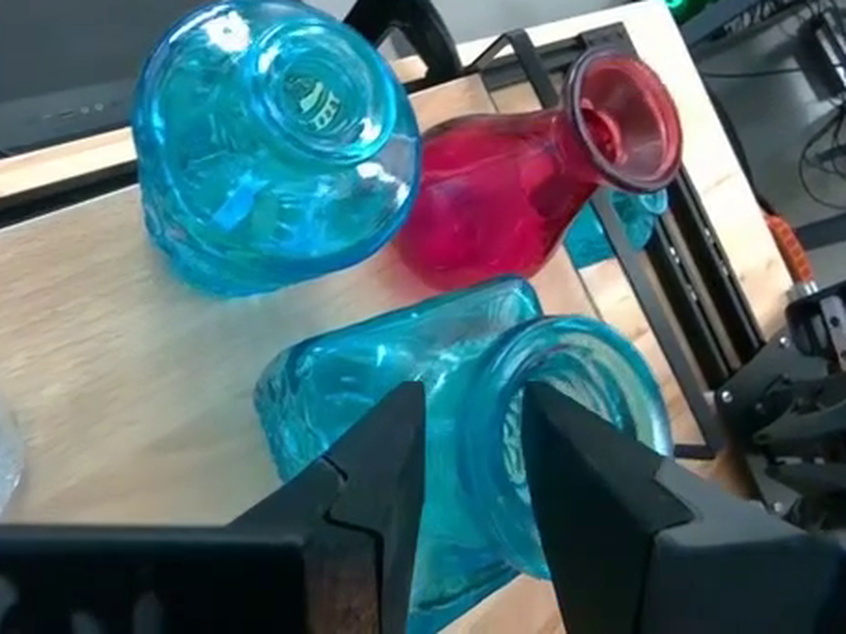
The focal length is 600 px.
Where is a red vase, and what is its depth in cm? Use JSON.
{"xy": [515, 168], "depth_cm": 18.9}
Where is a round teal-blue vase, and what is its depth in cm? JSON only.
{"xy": [276, 125], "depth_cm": 12.5}
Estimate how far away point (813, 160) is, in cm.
216.1
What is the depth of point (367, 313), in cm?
22.8
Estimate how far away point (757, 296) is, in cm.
59.2
